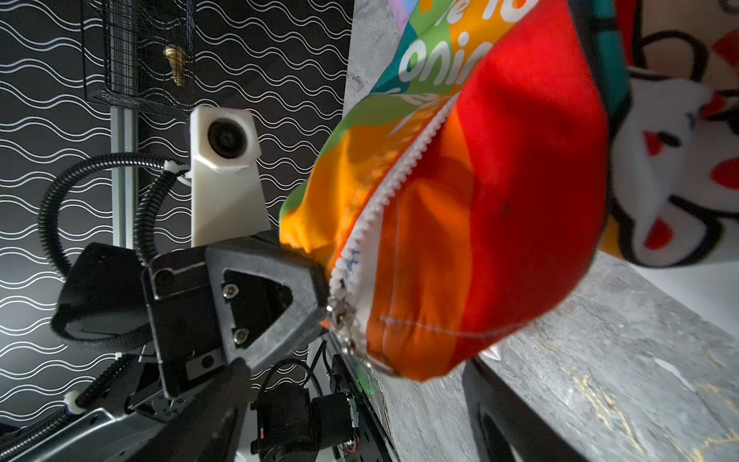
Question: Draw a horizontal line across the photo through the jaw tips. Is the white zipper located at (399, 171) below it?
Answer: No.

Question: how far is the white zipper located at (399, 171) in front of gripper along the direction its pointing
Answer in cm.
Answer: 1.9 centimetres forward.

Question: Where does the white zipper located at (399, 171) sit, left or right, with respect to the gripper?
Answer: Right!

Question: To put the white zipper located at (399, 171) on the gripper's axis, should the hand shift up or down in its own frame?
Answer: In gripper coordinates, the vertical direction toward the white zipper located at (399, 171) is up.

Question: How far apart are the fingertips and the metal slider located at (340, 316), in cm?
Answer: The metal slider located at (340, 316) is 2.2 centimetres away.

